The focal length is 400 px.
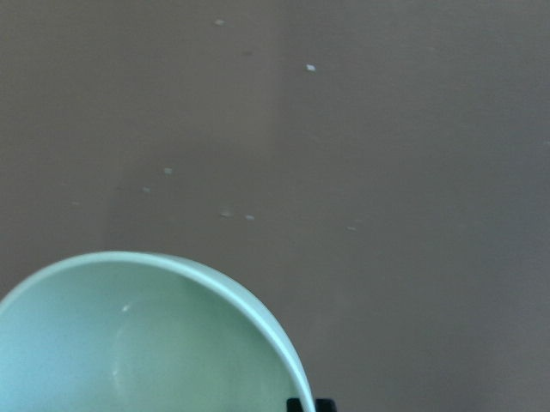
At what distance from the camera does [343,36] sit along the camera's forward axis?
0.221m

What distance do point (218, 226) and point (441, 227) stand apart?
0.129m

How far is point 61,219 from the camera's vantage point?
28.5 centimetres

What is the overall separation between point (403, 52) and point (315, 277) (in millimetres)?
133

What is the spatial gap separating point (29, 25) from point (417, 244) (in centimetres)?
30.4

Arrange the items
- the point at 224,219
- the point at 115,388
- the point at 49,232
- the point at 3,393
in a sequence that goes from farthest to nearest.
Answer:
the point at 49,232
the point at 224,219
the point at 115,388
the point at 3,393

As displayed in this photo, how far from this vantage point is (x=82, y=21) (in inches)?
10.71

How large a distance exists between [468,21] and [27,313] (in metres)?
0.257

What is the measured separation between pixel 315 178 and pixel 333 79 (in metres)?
0.056

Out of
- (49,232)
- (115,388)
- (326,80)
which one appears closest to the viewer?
(115,388)

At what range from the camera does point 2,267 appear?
30.4 centimetres

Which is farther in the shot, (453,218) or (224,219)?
(224,219)

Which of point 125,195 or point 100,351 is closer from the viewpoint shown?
point 100,351

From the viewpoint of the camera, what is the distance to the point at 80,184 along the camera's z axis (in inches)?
10.98

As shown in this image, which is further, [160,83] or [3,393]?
[160,83]

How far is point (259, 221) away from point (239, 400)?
9.8 centimetres

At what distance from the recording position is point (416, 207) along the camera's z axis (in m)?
0.214

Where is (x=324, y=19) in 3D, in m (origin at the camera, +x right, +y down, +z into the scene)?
(0.027, -0.105, 0.224)

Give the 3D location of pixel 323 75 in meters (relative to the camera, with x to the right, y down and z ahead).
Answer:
(0.027, -0.073, 0.225)

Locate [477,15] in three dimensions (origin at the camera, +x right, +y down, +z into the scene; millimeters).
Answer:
(102, -97, 201)

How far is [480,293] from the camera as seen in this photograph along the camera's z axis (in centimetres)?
20.6

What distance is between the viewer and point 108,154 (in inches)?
10.66

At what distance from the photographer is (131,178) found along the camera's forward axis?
0.873 ft
